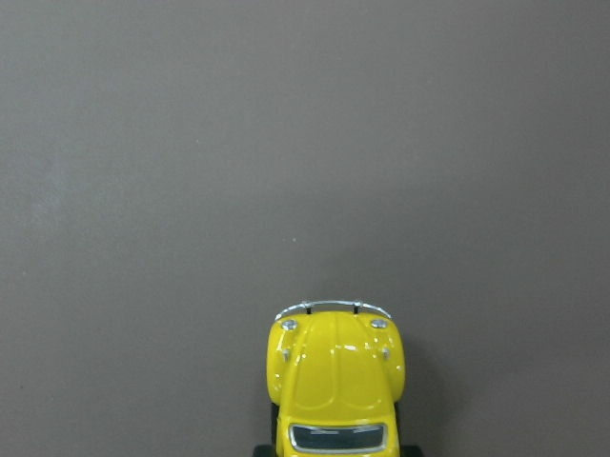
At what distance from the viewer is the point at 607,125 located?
213 millimetres

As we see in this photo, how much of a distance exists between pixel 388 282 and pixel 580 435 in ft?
0.314

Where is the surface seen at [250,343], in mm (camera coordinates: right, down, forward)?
(-24, 49, 191)

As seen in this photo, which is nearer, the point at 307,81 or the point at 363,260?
the point at 363,260

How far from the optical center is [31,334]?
0.647 ft

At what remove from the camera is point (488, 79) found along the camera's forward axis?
22.4 centimetres

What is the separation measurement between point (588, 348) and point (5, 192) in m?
0.277

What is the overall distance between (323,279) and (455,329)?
60 millimetres

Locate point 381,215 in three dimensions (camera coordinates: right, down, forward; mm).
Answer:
(36, -7, 205)

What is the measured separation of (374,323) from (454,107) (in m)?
0.128

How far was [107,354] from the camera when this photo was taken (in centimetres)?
19.3

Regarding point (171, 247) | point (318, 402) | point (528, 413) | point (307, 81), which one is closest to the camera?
point (318, 402)

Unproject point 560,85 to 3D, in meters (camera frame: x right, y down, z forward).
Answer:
(0.128, -0.073, 0.221)

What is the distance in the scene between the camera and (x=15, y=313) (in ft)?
0.656

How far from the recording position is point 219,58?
0.237 metres

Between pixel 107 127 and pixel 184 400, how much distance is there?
0.141 meters

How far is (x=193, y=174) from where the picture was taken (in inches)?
8.53

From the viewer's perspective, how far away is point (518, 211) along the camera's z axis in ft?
0.664

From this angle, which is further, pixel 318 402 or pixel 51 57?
pixel 51 57

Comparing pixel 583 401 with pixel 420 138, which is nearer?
pixel 583 401

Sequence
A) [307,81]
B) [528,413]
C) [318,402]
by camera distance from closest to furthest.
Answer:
[318,402] < [528,413] < [307,81]

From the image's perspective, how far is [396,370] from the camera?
5.58 inches

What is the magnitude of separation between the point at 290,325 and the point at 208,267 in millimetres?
67
